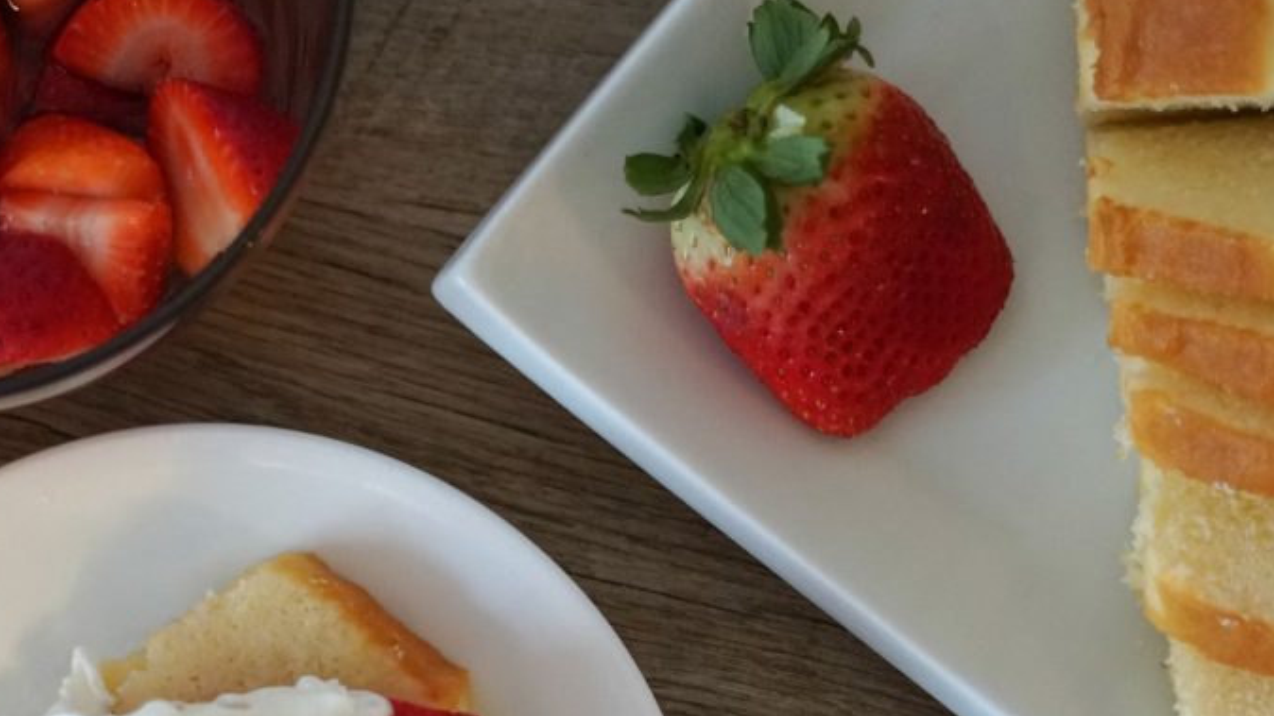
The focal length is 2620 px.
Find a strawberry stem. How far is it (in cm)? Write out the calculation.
Position in the image: (753, 133)
Endpoints: (677, 220), (830, 16)
Apparent size = √((830 − 677)² + (220 − 16)²) = 255 px
Actual size ≈ 4.0 cm
Distance = focal length × actual size / apparent size = 2620 × 4.0 / 255 = 41.1 cm
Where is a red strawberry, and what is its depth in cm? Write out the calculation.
Position in the image: (830, 227)
Endpoints: (753, 16), (904, 399)
Apparent size = √((904 − 753)² + (399 − 16)²) = 412 px
Actual size ≈ 6.5 cm
Distance = focal length × actual size / apparent size = 2620 × 6.5 / 412 = 41.3 cm
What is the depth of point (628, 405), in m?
0.425
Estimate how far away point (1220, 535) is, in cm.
42.2
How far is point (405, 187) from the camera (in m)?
0.446
